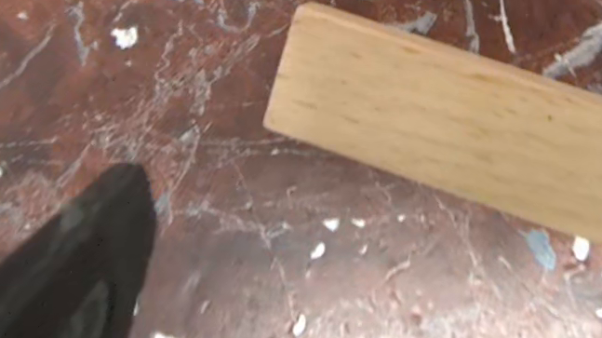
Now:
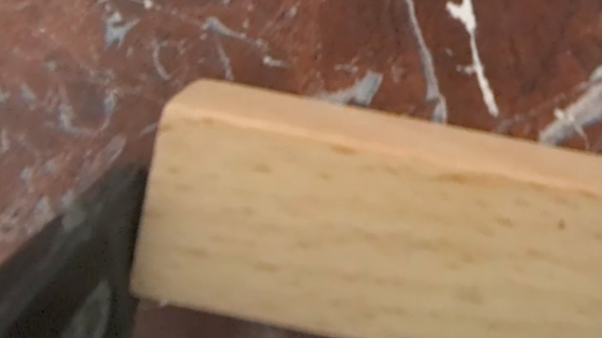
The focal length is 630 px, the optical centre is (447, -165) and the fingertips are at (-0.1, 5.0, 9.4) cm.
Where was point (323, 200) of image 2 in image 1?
[393, 82]
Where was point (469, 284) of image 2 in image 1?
[484, 149]
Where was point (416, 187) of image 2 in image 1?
[455, 80]
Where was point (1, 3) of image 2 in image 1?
out of view
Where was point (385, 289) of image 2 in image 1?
[428, 145]
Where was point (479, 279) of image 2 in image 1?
[491, 147]
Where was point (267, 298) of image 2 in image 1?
[350, 140]
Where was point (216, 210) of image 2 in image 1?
[323, 79]
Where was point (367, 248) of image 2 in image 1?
[419, 116]
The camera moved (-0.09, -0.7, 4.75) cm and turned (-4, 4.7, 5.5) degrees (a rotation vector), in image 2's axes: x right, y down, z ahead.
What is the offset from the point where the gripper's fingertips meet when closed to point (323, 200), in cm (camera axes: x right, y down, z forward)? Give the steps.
In image 1: (393, 82)
Lens distortion: small
With the camera's turn undone = (393, 82) rotated by (4, -4.7, -5.5) degrees = (364, 41)
Shift in y = 41 - 200 = -159 px
Pixels from centre = 41 - (-165) = 206 px
Depth = (focal length * move down - pixels from centre * move ahead) / shift = (630 * (-0.7) - 206 * 4.75) / (-159) = (-441 - 978.5) / (-159) = -1419.5 / (-159) = 8.9 cm
Right of the camera ≈ -1.8 cm
Down from the camera ≈ 4.8 cm
From the fingertips = (right, down, depth) - fingertips = (-1.8, 4.8, 8.9) - (-0.1, 5.0, 9.4) = (-1.7, -0.2, -0.5) cm
Would closing now pinch that exact spot? yes
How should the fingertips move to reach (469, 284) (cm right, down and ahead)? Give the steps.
In image 1: (484, 149)
Lens distortion: small
With the camera's turn undone = (484, 149) rotated by (4, -4.7, -5.5) degrees = (459, 93)
Shift in y = 93 - 284 = -191 px
Pixels from centre = 93 - (-165) = 258 px
Depth = (focal length * move down - pixels from centre * move ahead) / shift = (630 * (-0.7) - 258 * 4.75) / (-191) = (-441 - 1225.5) / (-191) = -1666.5 / (-191) = 8.7 cm
Right of the camera ≈ 0.3 cm
Down from the camera ≈ 5.8 cm
From the fingertips = (right, down, depth) - fingertips = (0.3, 5.8, 8.7) - (-0.1, 5.0, 9.4) = (0.4, 0.8, -0.7) cm
Would closing now pinch that exact spot? yes
